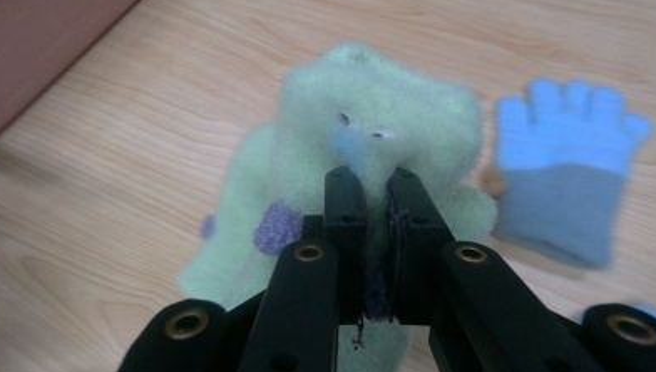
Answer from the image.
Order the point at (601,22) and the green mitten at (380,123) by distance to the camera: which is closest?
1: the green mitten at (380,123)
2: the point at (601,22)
1
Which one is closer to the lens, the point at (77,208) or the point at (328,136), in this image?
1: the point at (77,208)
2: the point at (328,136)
2
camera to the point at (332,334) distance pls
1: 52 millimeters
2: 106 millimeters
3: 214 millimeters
1
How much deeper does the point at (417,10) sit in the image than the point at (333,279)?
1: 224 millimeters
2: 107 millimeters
1
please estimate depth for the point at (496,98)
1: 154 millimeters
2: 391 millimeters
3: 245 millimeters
3
